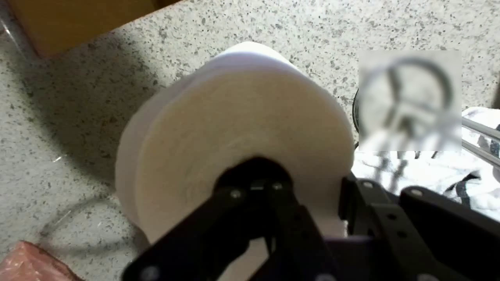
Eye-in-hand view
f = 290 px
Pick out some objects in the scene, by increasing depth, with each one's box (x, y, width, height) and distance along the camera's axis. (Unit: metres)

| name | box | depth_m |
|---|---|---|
| metal tongs | [462, 117, 38, 52] | 0.388 |
| brown wooden box | [7, 0, 170, 57] | 0.391 |
| white and black cloth | [352, 107, 148, 114] | 0.402 |
| pink plastic package | [0, 241, 82, 40] | 0.467 |

